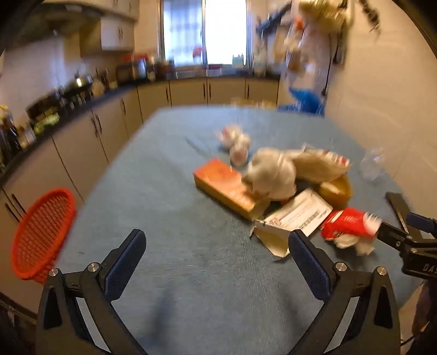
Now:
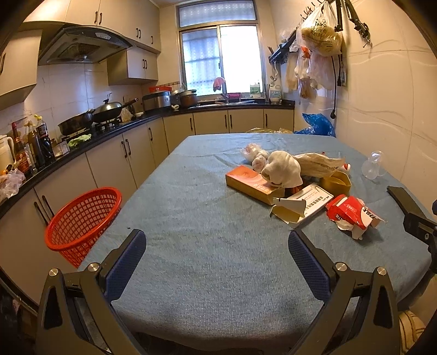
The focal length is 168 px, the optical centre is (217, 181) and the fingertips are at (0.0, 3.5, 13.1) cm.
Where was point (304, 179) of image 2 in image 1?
[298, 186]
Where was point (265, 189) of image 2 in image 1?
[245, 201]
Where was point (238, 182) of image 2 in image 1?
[210, 187]
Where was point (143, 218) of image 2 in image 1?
[92, 237]
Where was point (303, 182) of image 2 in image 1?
[296, 192]
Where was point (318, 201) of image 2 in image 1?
[312, 220]
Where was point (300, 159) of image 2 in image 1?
[294, 160]
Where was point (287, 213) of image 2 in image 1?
[273, 239]
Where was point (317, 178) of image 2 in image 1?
[313, 183]
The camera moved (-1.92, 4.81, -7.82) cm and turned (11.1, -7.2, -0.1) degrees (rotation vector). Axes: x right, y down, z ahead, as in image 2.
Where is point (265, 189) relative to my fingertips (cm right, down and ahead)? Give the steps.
In image 1: (245, 201)
Lens distortion: small
Corrected for the turn = (245, 201) rotated by (-11.1, 7.2, 0.1) degrees = (269, 237)
Disparity in y = 237 − 189 = 48 px
Pixels from centre = 237 − 181 = 56 px
Depth = (focal length × move down − pixels from centre × move ahead) / disparity = (168 × 4.81 − 56 × (-7.82)) / 48 = (808.08 − (-437.92)) / 48 = 1246 / 48 = 26.0 cm
Right of the camera ≈ 7.6 cm
Down from the camera ≈ 1.3 cm
Offset = (right, down, depth) − fingertips = (7.6, 1.3, 26.0) − (0.0, 3.5, 13.1) = (7.6, -2.2, 12.9) cm
Would closing now pinch that exact spot? no
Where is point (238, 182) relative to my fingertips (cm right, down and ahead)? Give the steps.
In image 1: (210, 187)
Lens distortion: small
Corrected for the turn = (210, 187) rotated by (-11.1, 7.2, 0.1) degrees = (231, 220)
Disparity in y = 220 − 182 = 38 px
Pixels from centre = 220 − 181 = 39 px
Depth = (focal length × move down − pixels from centre × move ahead) / disparity = (168 × 4.81 − 39 × (-7.82)) / 38 = (808.08 − (-304.98)) / 38 = 1113.06 / 38 = 29.3 cm
Right of the camera = (x − centre x) × depth / focal length = (238 − 217) × 29.3 / 168 = 3.7 cm
Down from the camera = (y − centre y) × depth / focal length = (182 − 181) × 29.3 / 168 = 0.2 cm
Offset = (right, down, depth) − fingertips = (3.7, 0.2, 29.3) − (0.0, 3.5, 13.1) = (3.7, -3.3, 16.2) cm
Would closing now pinch that exact spot? no
